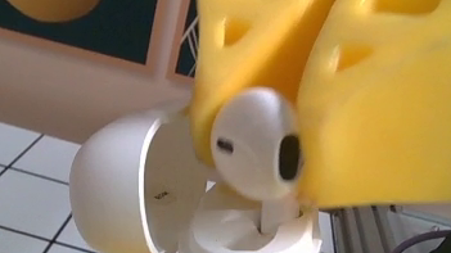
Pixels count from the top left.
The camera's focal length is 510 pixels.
1. Not the length, the width: how wide is the white earbud in m? Answer in a sentence.
I'd say 0.012 m.
2. The lid at (140, 226) — depth in m? Tell me briefly.
Estimated at 0.071 m.
3. Camera distance of the white earbud in m? Answer in a sentence.
The white earbud sits about 0.067 m away.
